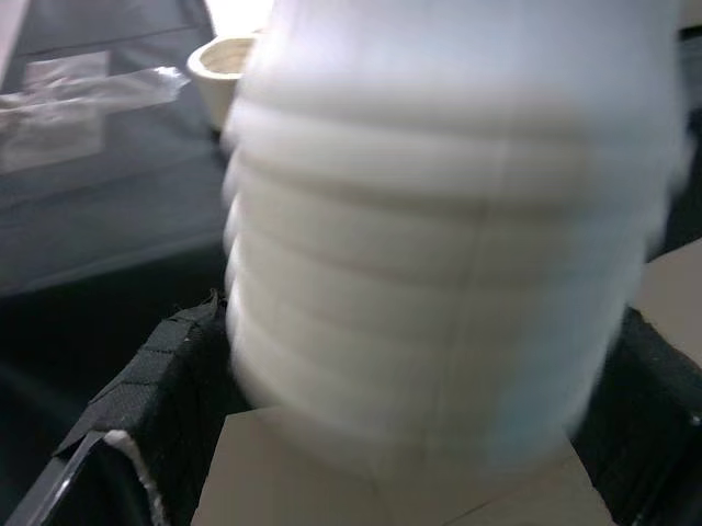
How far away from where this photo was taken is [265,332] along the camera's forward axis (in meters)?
0.069

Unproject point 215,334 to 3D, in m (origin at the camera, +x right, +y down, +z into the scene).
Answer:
(-0.024, 0.012, 0.075)

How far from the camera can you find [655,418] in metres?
0.062

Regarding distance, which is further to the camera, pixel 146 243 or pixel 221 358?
pixel 146 243

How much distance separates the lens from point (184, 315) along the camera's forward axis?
77mm

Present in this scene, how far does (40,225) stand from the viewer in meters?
0.203

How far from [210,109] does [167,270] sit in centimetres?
9.3

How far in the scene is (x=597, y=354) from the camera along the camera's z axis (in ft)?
0.231

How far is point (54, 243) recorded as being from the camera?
0.196 metres

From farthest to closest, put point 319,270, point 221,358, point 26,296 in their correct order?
point 26,296
point 221,358
point 319,270

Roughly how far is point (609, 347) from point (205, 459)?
6.8 cm

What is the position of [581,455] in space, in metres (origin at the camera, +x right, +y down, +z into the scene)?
(0.037, 0.031, 0.073)

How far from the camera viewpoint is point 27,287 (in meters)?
0.184

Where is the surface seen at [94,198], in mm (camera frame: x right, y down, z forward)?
(-125, -32, 213)

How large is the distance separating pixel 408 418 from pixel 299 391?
0.056 feet

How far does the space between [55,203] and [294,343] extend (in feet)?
0.670

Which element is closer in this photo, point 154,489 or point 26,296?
point 154,489

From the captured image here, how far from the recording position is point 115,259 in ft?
0.631

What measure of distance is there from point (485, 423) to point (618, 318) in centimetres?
2.8

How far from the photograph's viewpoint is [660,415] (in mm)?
61

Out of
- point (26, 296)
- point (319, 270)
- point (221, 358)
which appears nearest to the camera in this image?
point (319, 270)

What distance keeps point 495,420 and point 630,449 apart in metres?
0.022

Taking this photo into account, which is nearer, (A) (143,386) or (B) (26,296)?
(A) (143,386)
